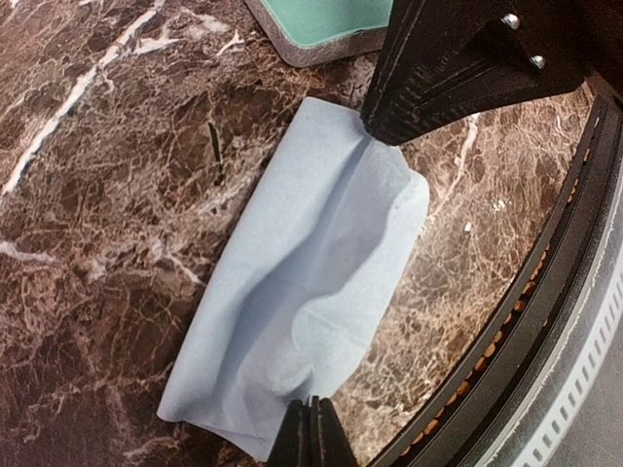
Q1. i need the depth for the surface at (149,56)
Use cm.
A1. Close to 12.2 cm.

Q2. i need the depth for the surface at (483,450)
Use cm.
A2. That's 13.4 cm.

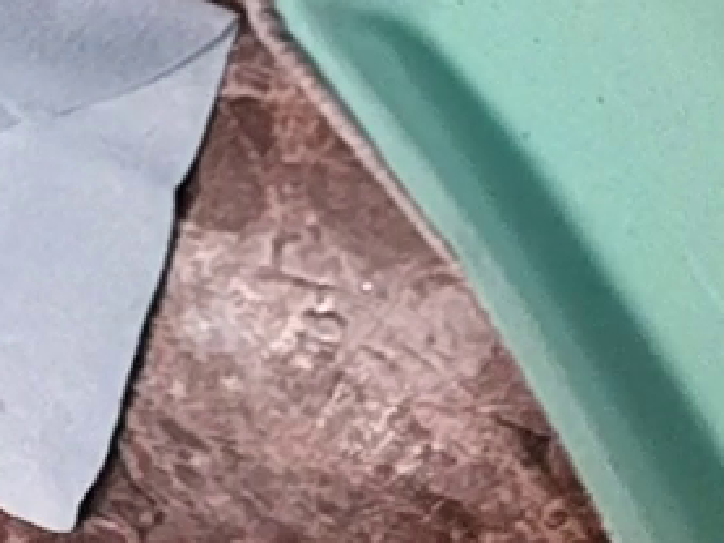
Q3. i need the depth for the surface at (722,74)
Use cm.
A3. Close to 8.0 cm.

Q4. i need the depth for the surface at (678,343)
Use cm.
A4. That's 8.3 cm.

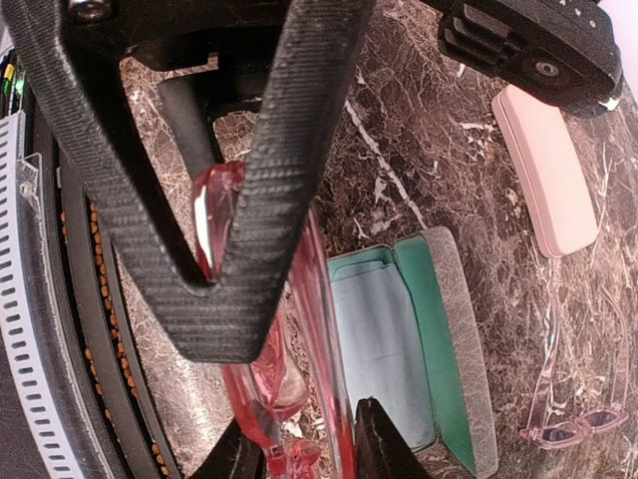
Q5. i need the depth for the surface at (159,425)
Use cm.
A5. Close to 20.9 cm.

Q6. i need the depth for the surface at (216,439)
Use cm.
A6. That's 21.4 cm.

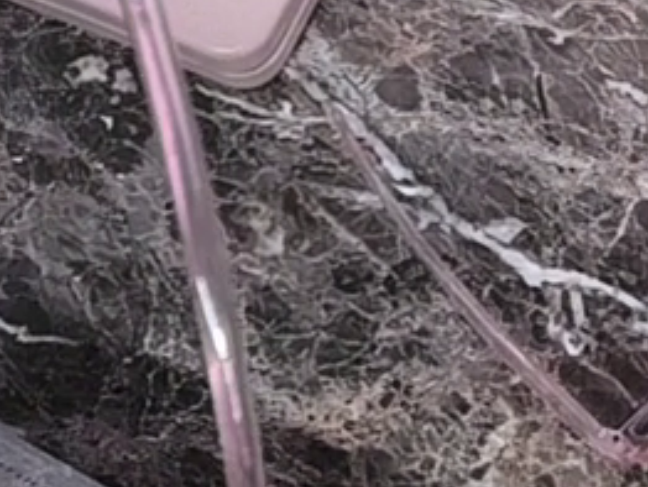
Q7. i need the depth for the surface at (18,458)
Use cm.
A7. Close to 22.1 cm.

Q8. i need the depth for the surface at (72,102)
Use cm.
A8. That's 29.1 cm.

